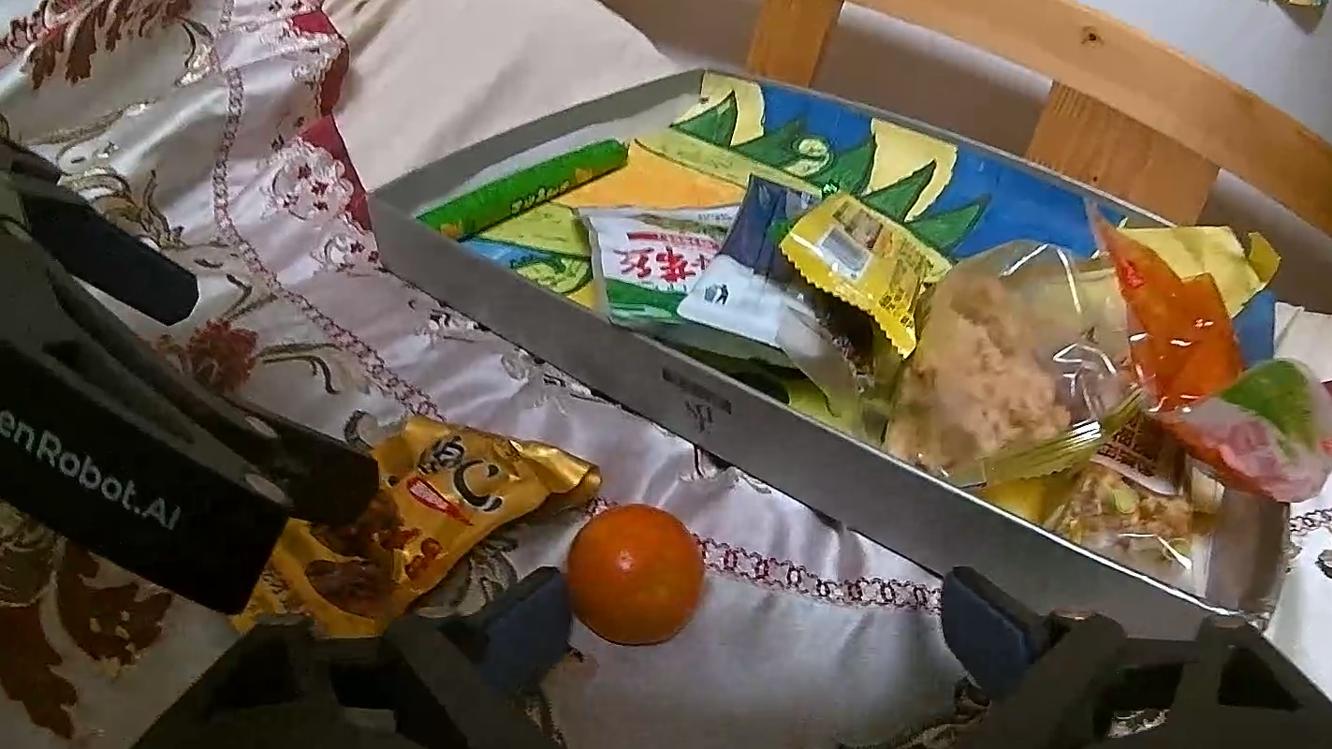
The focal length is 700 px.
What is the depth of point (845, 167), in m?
0.367
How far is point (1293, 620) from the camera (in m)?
0.163
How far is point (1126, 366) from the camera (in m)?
0.169
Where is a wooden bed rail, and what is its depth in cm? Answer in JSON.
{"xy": [1135, 121], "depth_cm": 34.3}
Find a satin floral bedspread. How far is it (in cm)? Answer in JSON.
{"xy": [195, 163], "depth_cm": 24.5}
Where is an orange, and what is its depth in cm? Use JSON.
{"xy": [636, 573], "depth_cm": 15.4}
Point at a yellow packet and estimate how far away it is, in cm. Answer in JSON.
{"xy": [860, 256], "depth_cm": 21.9}
